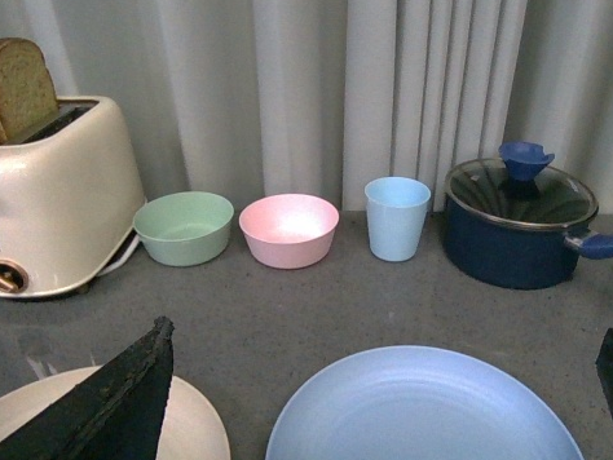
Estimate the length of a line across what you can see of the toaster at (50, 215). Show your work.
Actual size ~ 16.8 cm
Edges: (20, 133), (77, 287)
Size in pixels = sqrt((77 - 20)**2 + (287 - 133)**2) = 164 px
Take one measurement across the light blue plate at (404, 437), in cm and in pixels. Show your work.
Actual size ~ 22.1 cm
Edges: (270, 438), (572, 438)
Size in pixels = 572 - 270 = 302 px
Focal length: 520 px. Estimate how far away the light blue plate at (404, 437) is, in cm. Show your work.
Distance = focal length * actual size / size in pixels = 520 * 22.1 / 302 = 38.1 cm
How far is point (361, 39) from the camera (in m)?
0.582
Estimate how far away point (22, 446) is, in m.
0.067
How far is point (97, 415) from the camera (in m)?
0.074
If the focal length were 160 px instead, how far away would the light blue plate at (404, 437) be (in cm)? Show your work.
Distance = focal length * actual size / size in pixels = 160 * 22.1 / 302 = 11.7 cm
